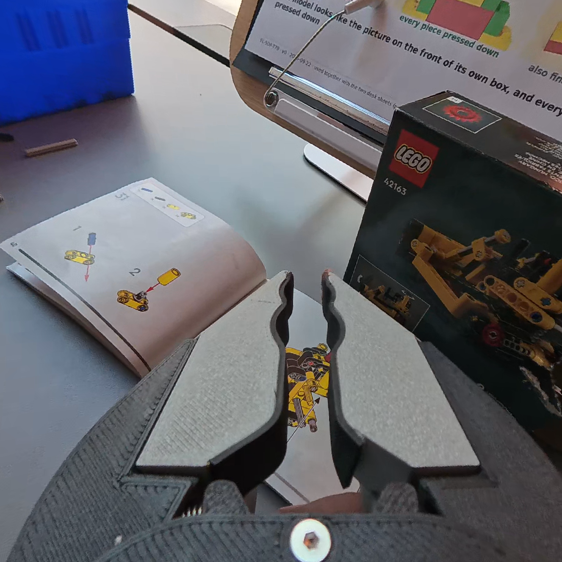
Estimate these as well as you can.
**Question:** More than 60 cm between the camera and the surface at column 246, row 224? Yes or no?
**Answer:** No.

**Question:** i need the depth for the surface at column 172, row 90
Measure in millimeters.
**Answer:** Its depth is about 426 mm.

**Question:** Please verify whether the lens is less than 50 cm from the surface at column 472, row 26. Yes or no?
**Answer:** Yes.

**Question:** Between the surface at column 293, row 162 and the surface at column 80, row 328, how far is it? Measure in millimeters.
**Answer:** I'd say 243 mm.

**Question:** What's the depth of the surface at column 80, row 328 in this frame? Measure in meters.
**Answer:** Roughly 0.200 m from the viewpoint.

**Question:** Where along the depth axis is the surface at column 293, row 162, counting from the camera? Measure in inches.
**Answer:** Depth: 13.8 in.

